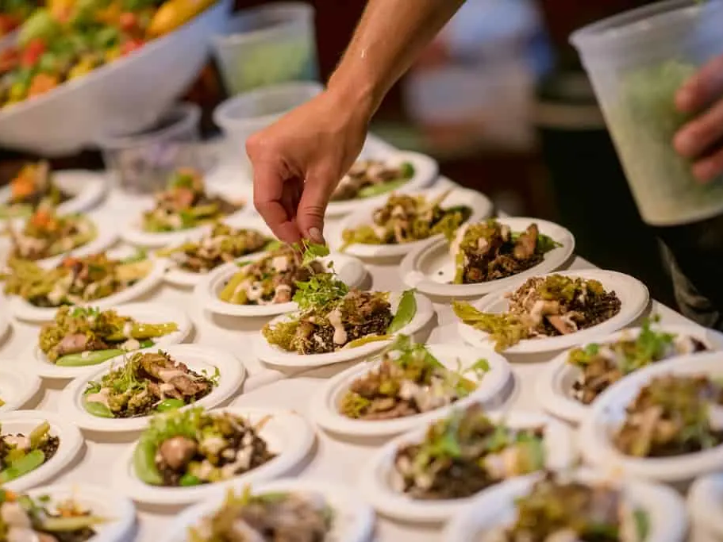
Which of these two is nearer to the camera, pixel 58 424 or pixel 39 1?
pixel 58 424

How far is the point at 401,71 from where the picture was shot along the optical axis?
2.49 meters

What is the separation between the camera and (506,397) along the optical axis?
6.17ft

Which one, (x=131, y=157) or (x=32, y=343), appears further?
(x=131, y=157)

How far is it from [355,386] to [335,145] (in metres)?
0.73

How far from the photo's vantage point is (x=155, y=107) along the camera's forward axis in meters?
3.98

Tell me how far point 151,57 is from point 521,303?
2236 mm

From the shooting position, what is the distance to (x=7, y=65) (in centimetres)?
420

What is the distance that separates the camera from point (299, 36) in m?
3.86

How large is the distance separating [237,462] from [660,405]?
0.76m

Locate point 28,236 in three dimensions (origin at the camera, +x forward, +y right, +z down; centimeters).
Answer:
(332, -112, -12)

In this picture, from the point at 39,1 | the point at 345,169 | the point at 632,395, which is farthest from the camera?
the point at 39,1

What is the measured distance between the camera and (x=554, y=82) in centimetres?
518

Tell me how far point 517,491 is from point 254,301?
47.3 inches

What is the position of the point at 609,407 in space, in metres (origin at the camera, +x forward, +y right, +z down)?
(1.66, 0.42, 0.23)

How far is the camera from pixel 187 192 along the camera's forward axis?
3318mm

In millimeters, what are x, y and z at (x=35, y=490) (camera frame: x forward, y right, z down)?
(1883, -623, 420)

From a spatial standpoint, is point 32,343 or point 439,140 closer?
point 32,343

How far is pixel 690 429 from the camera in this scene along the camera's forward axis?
59.4 inches

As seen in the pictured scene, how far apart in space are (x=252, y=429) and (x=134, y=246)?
1504 mm

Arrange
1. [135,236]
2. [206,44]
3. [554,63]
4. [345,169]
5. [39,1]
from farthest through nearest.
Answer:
[554,63] > [39,1] > [206,44] > [135,236] > [345,169]

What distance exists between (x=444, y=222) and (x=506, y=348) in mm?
758

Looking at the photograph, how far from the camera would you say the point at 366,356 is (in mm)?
2127
